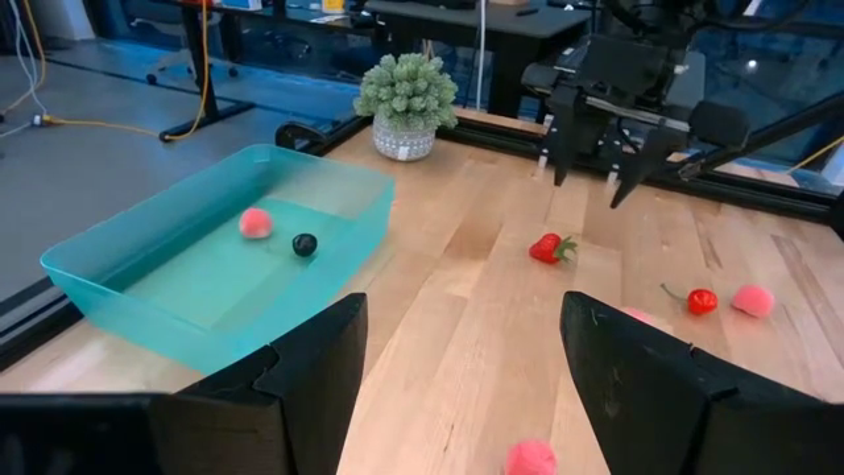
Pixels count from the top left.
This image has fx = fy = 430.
Tell me the along-axis distance from the gripper's tips to the dark berry. No need to be exact. Say it as you would aloud.
thirty-one centimetres
I need to line up with the strawberry. How far sideways? No need to be exact. Say it as you would aloud.
twelve centimetres to the right
what sideways move puts the gripper in line with the dark berry? No need to be exact. Say it as you would aloud.
thirteen centimetres to the left
Robot self-check: advance 60 centimetres in gripper direction; still short of the strawberry?
no
